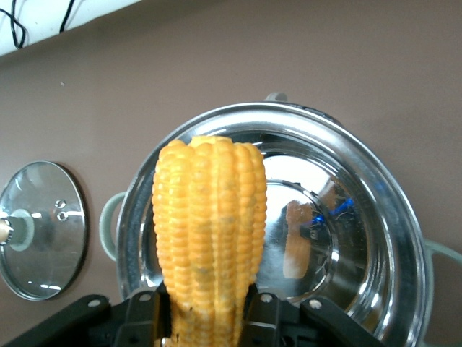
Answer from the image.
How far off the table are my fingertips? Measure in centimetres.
18.4

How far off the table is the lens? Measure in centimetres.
33.6

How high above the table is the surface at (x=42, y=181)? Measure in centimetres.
1.6

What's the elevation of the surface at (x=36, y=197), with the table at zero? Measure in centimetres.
1.7

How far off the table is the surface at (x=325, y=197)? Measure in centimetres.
5.5

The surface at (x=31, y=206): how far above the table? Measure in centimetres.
1.8

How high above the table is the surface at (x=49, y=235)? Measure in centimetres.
1.5

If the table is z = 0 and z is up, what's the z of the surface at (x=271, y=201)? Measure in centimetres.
4.3

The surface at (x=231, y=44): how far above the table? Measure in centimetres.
0.0

